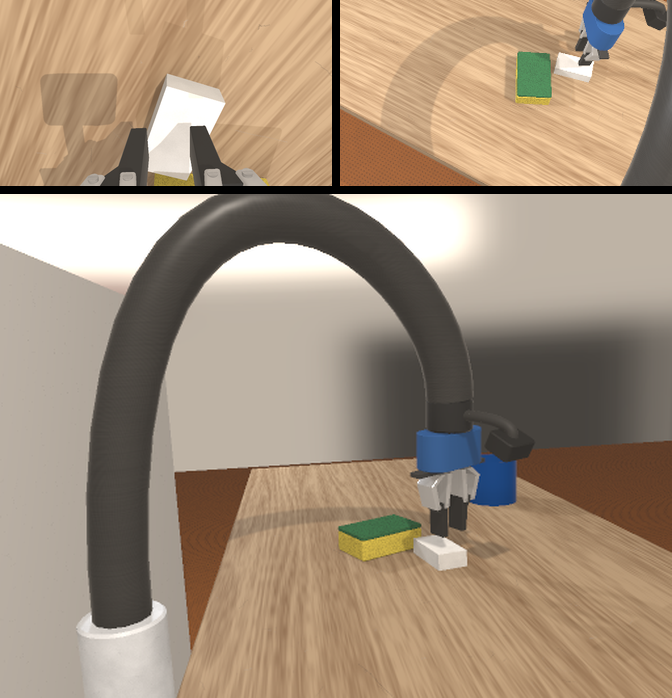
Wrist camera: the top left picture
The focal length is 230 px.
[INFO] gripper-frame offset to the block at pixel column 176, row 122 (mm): right: 6; up: 3; forward: 19
